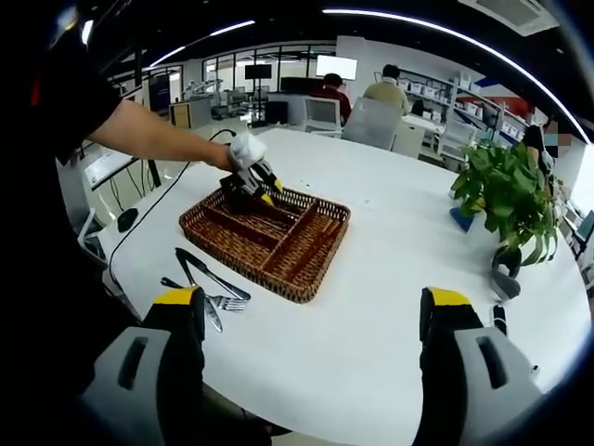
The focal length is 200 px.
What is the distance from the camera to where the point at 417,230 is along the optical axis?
21.11 inches

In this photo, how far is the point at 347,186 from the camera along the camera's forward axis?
2.329 ft

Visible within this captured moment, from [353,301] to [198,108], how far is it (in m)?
5.317

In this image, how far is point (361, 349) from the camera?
0.829 feet

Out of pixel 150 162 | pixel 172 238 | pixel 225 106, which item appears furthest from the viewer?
pixel 225 106

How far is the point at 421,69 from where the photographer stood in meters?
3.178

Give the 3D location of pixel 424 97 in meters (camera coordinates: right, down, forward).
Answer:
(2.751, -2.614, 3.463)

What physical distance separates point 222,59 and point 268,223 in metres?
6.780

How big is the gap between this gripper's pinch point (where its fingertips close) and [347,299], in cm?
25.1

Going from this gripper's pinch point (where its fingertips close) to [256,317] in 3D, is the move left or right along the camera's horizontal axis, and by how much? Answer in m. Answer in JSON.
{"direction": "left", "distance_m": 0.098}

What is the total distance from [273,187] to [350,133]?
3.919 ft

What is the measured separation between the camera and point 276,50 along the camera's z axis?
423.3 centimetres

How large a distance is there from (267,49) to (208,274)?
20.339ft

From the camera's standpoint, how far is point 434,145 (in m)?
2.323

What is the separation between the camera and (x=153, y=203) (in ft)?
1.731

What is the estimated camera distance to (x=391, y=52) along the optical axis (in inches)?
128.79

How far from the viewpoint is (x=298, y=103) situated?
12.826 feet

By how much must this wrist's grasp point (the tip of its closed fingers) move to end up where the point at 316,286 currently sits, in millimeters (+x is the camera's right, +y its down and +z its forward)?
(6, 85, 207)

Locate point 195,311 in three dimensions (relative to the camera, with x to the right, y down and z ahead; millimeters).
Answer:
(-57, 53, 78)

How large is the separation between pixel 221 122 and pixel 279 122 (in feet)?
5.486

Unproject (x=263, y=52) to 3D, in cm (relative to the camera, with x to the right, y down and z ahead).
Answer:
(-128.3, -455.0, 430.2)

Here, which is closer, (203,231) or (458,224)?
(203,231)

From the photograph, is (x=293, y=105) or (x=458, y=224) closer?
(x=458, y=224)

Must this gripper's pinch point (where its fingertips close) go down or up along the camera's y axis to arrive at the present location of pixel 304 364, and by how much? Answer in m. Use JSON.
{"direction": "down", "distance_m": 0.182}

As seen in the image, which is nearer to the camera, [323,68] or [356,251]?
[356,251]

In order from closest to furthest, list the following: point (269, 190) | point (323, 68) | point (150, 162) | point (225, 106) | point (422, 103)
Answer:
point (269, 190) < point (150, 162) < point (323, 68) < point (422, 103) < point (225, 106)

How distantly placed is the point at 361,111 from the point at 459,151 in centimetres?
176.8
